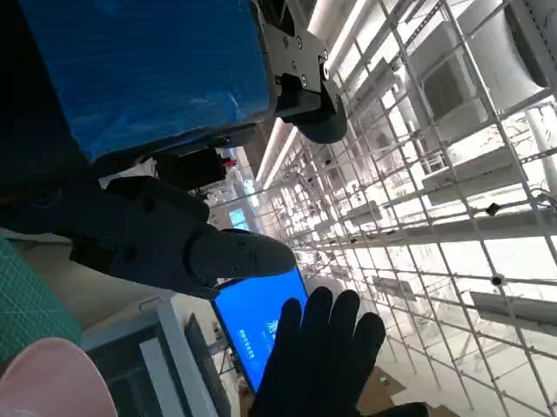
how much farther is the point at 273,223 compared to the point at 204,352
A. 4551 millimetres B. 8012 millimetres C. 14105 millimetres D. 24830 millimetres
A
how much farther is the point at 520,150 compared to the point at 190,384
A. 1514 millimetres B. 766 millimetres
A
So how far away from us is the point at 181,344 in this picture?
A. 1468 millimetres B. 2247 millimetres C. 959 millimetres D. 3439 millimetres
C
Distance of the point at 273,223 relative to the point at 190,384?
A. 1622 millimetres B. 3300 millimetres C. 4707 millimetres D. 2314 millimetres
C
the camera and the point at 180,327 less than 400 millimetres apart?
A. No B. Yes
A
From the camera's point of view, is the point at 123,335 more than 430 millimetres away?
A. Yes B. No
A
